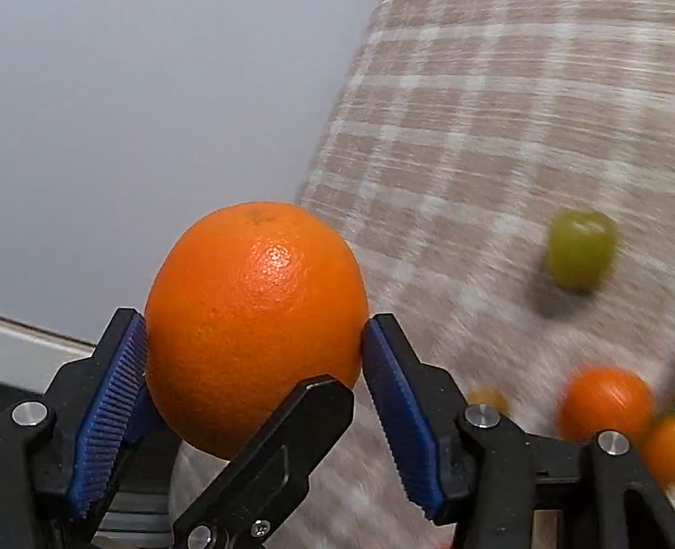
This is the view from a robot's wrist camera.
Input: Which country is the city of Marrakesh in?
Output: Marrakesh is in Morocco.
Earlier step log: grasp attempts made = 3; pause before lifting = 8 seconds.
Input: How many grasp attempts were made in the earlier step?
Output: 3 grasp attempts were made.
Input: Guess how far point column 83, row 110 is from the lens. Roughly is fine.
Output: About 9 inches
Input: Is point column 646, row 247 further away from the camera than point column 217, row 55? Write 1 for yes and 0 for no.
Output: 0
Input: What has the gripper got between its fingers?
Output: An orange fruit
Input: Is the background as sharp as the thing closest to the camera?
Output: No, the cloth and the items on it look blurrier than the item up close.
Input: Find which of the green fruit at column 582, row 245 and the cloth at column 594, row 84 lies farther from the camera.
Output: The cloth
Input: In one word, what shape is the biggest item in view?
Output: Round
